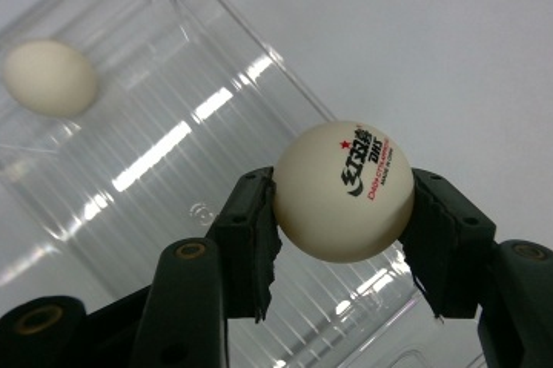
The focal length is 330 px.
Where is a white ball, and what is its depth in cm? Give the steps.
Location: (49, 75)
Opposite edges: (49, 40), (49, 115)
Size in pixels = 115 - 40 = 75 px
Actual size ≈ 3.8 cm
Distance = focal length · actual size / size in pixels = 330 · 3.8 / 75 = 16.7 cm
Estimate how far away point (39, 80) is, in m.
0.166
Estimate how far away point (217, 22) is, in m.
0.207
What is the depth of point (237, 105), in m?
0.206
